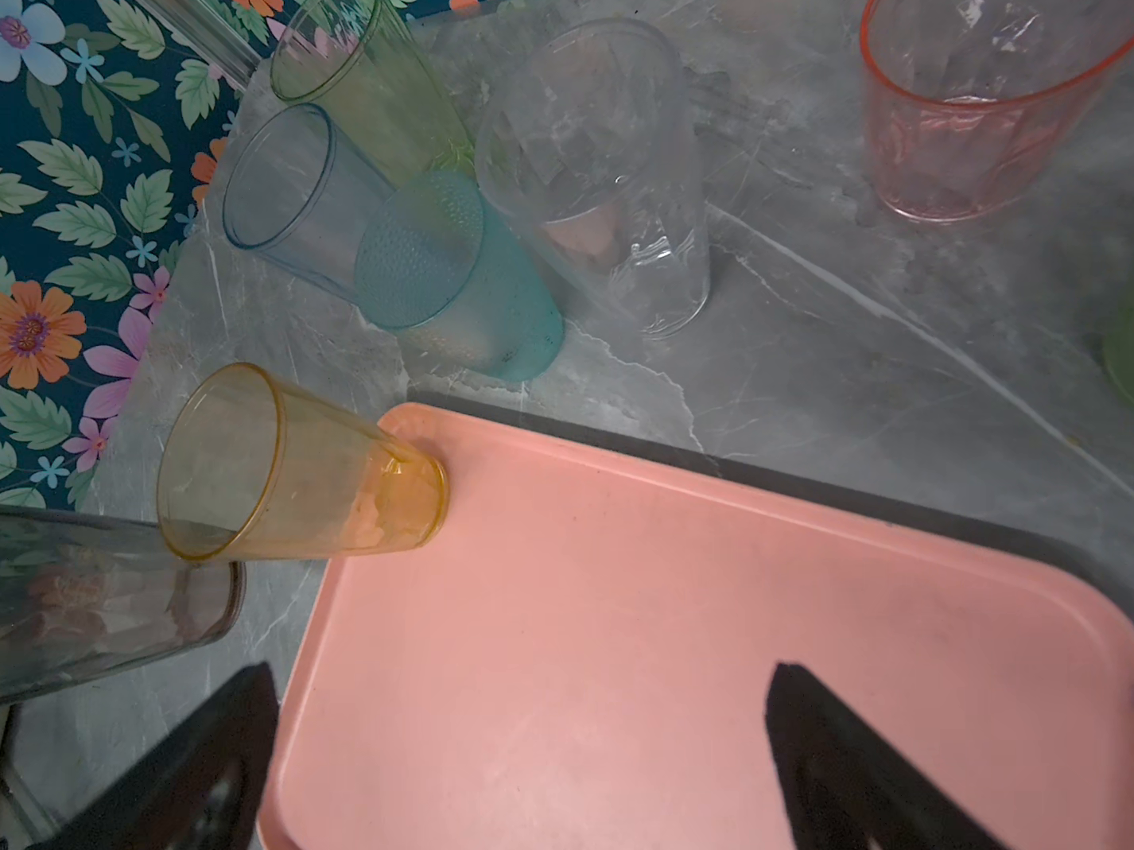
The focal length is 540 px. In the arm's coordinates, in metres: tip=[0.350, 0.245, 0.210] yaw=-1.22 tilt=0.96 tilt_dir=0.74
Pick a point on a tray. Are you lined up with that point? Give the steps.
Tray: pixel (521, 716)
Going straight down, the gripper lands at: (709, 648)
Error right in the image ≈ -0.100 m
Error up in the image ≈ -0.032 m
Image right, in the arm's axes = (cos(yaw), sin(yaw)) = (cos(-1.22), sin(-1.22)) = (0.344, -0.939)
Image up, in the arm's axes = (-sin(yaw), cos(yaw)) = (0.939, 0.344)
Move = error right × image right + error up × image up = -0.100 × (0.344, -0.939) + (-0.032) × (0.939, 0.344) = (-0.064, 0.083) m
New position = tip + move = (0.350, 0.245) + (-0.064, 0.083) = (0.286, 0.328) m
Length of the move = √((-0.064)² + 0.083²) = 0.105 m
Lined up (within 0.02 m)? 0.105 ≥ 0.02, so no
